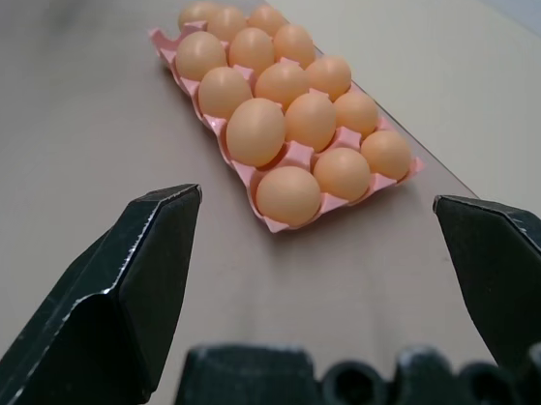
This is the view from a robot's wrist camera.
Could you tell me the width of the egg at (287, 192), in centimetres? 4.2 cm.
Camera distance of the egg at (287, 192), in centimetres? 24.2 cm.
